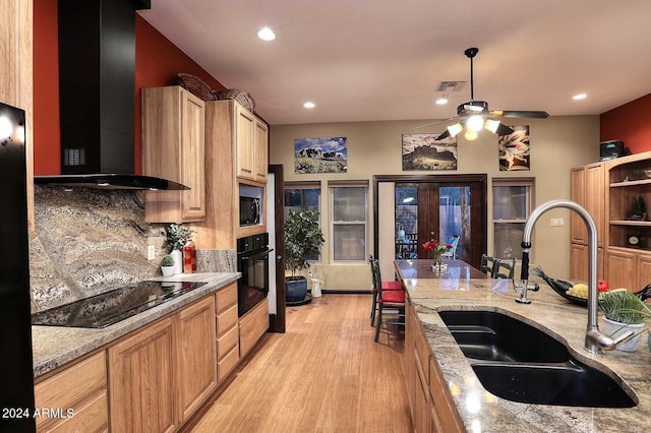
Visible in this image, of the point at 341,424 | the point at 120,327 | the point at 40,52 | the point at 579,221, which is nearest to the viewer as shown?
the point at 120,327

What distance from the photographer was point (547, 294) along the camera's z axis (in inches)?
82.2

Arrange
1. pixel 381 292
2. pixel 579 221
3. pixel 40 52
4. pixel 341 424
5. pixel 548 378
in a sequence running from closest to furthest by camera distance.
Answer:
pixel 548 378 → pixel 40 52 → pixel 341 424 → pixel 381 292 → pixel 579 221

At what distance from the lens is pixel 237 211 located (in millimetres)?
3094

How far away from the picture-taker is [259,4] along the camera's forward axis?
2.50 metres

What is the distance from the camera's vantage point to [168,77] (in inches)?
120

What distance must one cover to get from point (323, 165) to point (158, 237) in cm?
354

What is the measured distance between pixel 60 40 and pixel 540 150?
20.4 feet

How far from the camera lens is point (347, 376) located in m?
3.08

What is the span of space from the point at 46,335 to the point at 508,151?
6.17m

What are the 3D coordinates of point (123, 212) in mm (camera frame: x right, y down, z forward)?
(-1479, -26, 2549)

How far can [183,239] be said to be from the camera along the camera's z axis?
9.88 feet

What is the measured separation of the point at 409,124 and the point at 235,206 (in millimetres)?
3837

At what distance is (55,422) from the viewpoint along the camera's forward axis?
1.31 m

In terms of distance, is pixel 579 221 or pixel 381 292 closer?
pixel 381 292

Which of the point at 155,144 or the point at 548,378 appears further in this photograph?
the point at 155,144

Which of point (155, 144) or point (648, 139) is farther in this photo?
point (648, 139)

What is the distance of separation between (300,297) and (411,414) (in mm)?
3300

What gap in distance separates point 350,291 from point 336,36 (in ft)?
13.8

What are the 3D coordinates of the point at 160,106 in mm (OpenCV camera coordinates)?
(-1272, -849, 2678)

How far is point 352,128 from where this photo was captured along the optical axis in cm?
594

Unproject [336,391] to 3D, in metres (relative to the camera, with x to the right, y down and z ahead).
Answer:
(0.09, 1.43, 2.83)

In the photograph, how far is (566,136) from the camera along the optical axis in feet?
18.5
